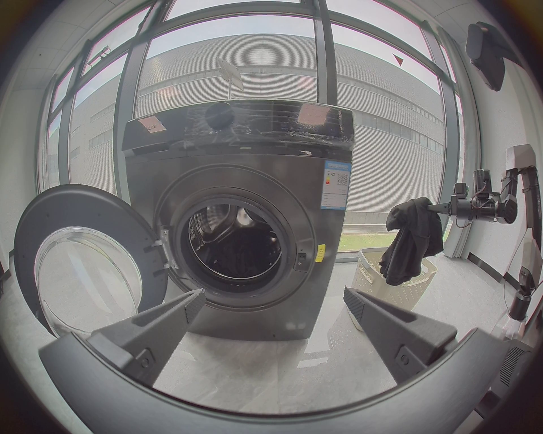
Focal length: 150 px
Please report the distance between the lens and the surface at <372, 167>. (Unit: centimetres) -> 94.1
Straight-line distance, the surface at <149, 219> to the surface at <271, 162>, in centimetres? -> 35.7
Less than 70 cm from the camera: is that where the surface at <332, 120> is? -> yes
